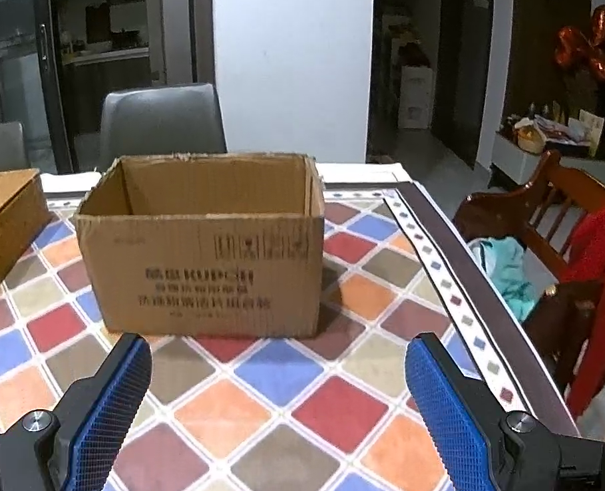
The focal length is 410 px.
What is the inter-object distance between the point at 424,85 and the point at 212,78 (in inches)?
101.98

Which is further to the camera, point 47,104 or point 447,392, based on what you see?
point 47,104

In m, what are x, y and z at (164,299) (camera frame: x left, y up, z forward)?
(0.136, -0.055, 0.389)

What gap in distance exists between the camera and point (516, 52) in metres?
2.105

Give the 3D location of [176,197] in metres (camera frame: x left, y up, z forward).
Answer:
(0.154, 0.058, 0.484)

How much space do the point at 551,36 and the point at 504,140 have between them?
792mm

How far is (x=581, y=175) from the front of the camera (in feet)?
2.287

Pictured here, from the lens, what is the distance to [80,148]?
3.064m

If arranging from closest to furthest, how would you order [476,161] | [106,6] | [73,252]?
[73,252]
[476,161]
[106,6]

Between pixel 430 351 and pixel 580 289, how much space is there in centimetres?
63.2

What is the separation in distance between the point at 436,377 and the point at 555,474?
0.041 m

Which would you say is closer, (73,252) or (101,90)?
(73,252)

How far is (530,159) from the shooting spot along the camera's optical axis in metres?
2.068

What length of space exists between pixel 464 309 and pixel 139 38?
379.8 cm

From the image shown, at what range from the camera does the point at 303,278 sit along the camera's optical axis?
378mm

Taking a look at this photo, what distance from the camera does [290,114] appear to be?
1537 millimetres

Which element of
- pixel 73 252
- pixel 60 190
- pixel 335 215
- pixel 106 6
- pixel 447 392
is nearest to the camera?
pixel 447 392

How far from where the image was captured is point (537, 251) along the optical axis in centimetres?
80.8

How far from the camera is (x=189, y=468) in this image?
293 millimetres

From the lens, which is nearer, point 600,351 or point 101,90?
point 600,351

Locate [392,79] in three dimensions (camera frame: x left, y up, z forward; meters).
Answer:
(-0.840, 1.508, 3.490)

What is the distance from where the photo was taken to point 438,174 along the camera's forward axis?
9.010ft

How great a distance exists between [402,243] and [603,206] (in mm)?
441
